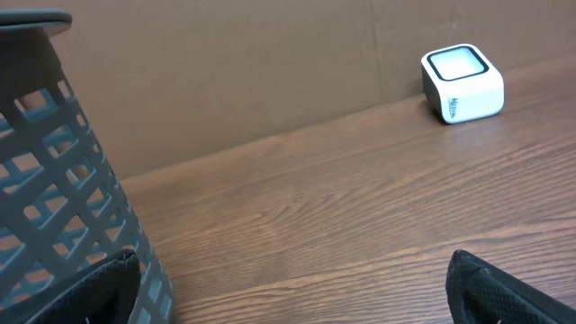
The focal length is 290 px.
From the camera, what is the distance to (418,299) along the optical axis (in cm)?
24.6

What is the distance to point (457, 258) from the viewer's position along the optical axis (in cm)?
8.8

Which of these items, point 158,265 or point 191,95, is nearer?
point 158,265

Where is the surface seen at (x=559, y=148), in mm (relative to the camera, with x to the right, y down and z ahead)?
(325, -17, 348)

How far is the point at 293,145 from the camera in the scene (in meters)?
0.568

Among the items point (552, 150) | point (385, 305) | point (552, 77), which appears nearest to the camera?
point (385, 305)

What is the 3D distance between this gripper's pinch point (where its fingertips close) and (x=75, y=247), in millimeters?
145

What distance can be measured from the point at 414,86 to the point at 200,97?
17.40 inches

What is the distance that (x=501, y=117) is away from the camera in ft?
1.446

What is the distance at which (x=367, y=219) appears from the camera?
0.343 m

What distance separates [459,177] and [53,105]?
0.400 m

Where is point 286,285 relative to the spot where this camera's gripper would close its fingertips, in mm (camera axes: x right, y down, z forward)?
(-1, 91, 202)

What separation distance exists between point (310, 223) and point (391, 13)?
421 mm

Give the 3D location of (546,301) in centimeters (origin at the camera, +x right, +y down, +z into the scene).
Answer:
(5.5, 3.0, 6.2)

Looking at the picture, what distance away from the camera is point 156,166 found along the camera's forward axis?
684mm

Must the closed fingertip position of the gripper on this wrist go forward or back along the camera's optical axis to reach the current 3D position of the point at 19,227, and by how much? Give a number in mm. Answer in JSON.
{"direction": "forward", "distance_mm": 44}

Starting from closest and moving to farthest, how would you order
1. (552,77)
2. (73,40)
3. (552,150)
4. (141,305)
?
(141,305) < (552,150) < (552,77) < (73,40)

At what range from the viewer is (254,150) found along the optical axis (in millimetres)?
597

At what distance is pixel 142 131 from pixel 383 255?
22.42 inches

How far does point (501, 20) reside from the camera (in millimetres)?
539

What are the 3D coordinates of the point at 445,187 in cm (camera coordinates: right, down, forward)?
(18.8, 2.9, 35.0)

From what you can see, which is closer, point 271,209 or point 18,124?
point 18,124

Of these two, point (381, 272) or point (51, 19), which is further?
point (381, 272)

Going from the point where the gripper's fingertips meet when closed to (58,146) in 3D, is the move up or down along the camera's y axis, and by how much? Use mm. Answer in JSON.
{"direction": "up", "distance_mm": 44}

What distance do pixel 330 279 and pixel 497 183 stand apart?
221mm

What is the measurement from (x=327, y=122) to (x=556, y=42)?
1.519 ft

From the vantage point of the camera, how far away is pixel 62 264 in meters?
0.158
